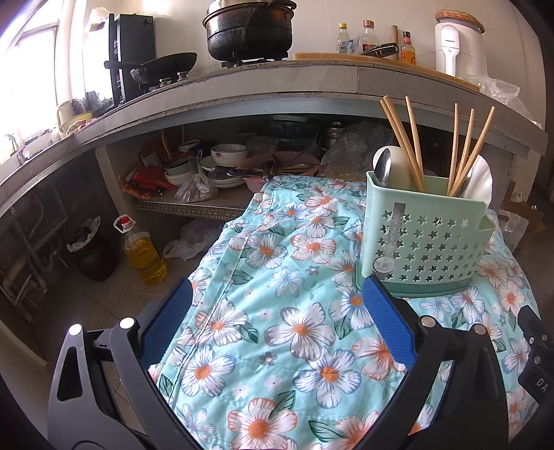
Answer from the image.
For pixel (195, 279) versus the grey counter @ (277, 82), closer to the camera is pixel (195, 279).
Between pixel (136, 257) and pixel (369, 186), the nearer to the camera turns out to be pixel (369, 186).
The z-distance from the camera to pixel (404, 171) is 19.9 centimeters.
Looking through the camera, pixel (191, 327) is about 22.6 centimeters away.
